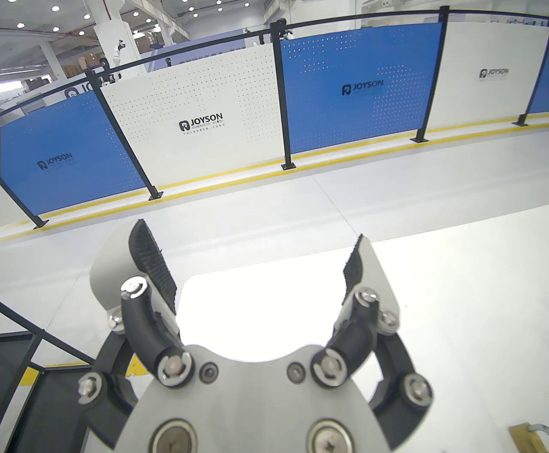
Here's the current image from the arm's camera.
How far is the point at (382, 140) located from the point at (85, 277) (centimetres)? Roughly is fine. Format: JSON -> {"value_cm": 295}
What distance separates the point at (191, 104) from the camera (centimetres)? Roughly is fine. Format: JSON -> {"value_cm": 174}
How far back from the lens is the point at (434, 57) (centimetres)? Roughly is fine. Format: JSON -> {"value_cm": 166}
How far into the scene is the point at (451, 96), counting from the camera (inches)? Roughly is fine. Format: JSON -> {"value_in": 75}
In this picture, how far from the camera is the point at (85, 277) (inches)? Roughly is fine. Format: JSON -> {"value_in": 57}
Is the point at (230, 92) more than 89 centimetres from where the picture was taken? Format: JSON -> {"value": true}
